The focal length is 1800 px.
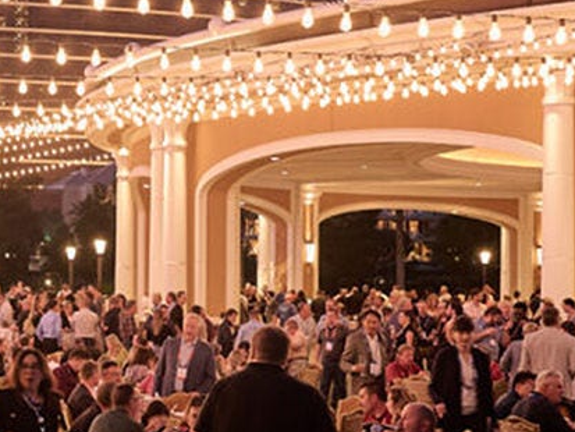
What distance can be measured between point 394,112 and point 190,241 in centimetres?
635

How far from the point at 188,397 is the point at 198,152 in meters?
16.7

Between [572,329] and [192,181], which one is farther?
[192,181]

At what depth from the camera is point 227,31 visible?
28.1 m

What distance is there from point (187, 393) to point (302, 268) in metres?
27.6

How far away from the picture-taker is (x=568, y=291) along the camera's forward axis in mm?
24494

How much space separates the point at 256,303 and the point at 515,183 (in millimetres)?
14211

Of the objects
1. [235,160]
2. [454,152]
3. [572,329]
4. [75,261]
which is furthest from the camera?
[75,261]

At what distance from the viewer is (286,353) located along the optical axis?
8.62 metres

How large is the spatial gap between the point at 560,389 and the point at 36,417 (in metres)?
3.83

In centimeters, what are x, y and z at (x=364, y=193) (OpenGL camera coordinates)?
(194, 59, -4578)

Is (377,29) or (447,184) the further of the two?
(447,184)

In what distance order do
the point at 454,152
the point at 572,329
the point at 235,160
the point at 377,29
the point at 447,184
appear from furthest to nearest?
the point at 447,184 > the point at 454,152 > the point at 235,160 > the point at 377,29 > the point at 572,329

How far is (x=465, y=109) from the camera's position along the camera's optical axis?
26154mm

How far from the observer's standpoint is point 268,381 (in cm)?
852

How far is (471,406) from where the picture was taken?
1453cm

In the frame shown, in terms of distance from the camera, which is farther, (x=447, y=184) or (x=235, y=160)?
(x=447, y=184)

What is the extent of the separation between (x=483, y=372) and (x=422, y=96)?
12.7 metres

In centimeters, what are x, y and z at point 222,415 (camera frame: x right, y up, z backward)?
(-31, -95, -857)

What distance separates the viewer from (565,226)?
80.0 ft

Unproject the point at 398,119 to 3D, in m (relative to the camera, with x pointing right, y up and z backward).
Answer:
(1.69, 1.47, -27.32)

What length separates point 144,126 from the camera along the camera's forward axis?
113 feet

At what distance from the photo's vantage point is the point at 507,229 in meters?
48.2
